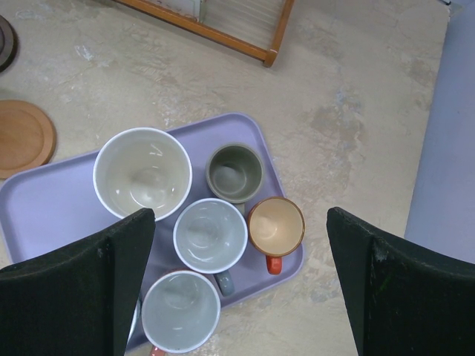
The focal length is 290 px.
If this photo were cropped to just its left half, would most of the tan coaster at (27,130) survive the crop?
Answer: yes
Should a centred tool travel towards or away from the left side of the frame to grab the lavender tray at (52,208)?
Answer: towards
